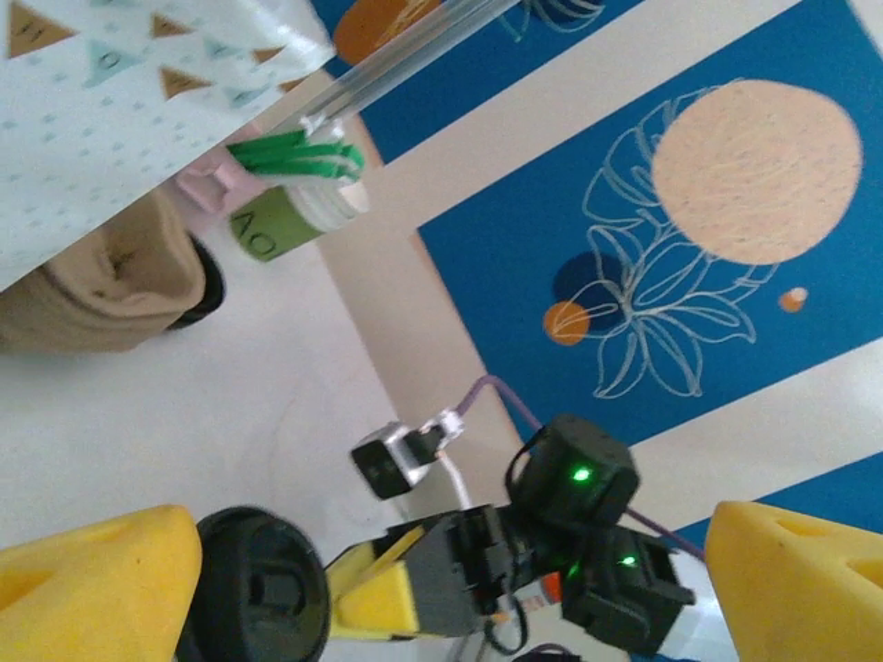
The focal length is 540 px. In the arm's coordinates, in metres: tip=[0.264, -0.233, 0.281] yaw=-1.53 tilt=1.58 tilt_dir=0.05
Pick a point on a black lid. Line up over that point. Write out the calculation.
Black lid: at (262, 607)
Spot straight below the gripper: left of the picture
Error right in the picture ≈ 0.066 m
Error up in the picture ≈ 0.083 m
Picture right, in the arm's axes = (cos(yaw), sin(yaw)) = (cos(-1.53), sin(-1.53)) = (0.041, -0.999)
Picture up, in the arm's axes = (-sin(yaw), cos(yaw)) = (0.999, 0.041)
Move = error right · picture right + error up · picture up = 0.066 · (0.041, -0.999) + 0.083 · (0.999, 0.041) = (0.086, -0.063) m
Target = tip + move = (0.264, -0.233) + (0.086, -0.063) = (0.350, -0.296) m
Length of the move = √(0.086² + (-0.063)²) = 0.107 m
Lined up before the move (within 0.02 m)? 0.107 ≥ 0.02, so no
